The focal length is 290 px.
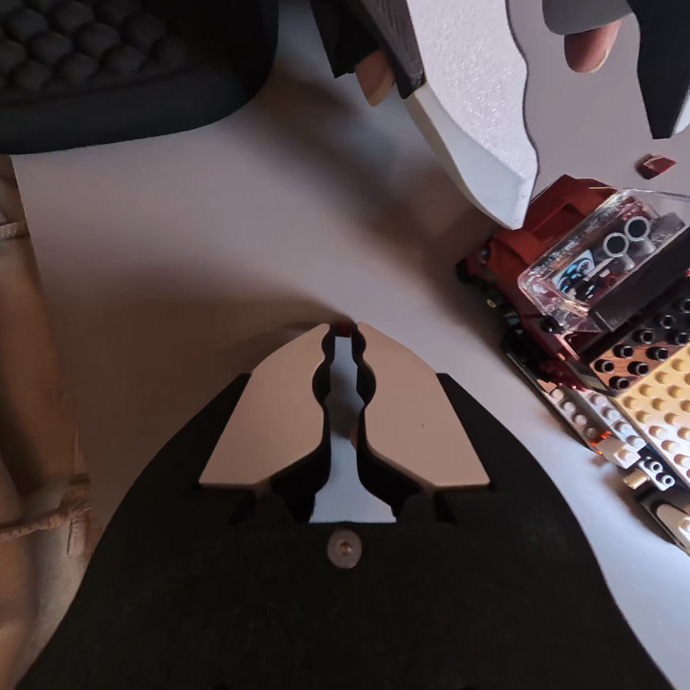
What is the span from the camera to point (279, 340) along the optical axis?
149mm

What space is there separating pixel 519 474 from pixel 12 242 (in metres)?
0.253

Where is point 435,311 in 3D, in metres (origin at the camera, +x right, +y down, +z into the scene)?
(0.045, -0.016, 0.143)

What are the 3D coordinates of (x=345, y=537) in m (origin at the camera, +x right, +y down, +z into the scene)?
(0.000, 0.034, 0.052)

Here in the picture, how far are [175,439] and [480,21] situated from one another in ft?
0.402

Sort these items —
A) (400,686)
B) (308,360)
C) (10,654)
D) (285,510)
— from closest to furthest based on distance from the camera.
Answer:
1. (400,686)
2. (285,510)
3. (308,360)
4. (10,654)

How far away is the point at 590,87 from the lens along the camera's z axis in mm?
132

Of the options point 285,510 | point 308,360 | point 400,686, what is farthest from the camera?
point 308,360

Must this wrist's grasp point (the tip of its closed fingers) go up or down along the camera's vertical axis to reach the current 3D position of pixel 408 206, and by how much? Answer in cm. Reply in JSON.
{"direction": "up", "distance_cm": 5.9}

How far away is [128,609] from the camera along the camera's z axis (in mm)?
43

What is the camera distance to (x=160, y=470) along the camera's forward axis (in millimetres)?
66

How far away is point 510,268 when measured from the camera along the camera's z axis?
105mm

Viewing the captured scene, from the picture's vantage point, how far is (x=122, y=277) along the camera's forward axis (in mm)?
152

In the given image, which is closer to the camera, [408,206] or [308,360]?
[308,360]

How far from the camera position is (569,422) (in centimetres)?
13.7

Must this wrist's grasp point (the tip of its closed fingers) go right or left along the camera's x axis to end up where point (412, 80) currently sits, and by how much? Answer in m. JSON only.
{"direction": "right", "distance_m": 0.017}

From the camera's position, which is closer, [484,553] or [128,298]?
[484,553]

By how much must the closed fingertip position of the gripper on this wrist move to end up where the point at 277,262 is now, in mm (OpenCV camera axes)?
(-34, -34, 3)

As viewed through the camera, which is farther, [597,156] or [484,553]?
[597,156]

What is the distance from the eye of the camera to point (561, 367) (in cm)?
11.7

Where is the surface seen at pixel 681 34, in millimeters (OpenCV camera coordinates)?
(86, -79, 74)

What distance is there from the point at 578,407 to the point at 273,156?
7.49 inches

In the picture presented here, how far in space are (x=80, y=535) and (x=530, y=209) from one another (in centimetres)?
26.8

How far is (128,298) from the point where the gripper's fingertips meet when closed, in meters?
0.116

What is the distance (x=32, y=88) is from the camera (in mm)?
129

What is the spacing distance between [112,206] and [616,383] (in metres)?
0.237

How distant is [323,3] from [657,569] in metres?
0.275
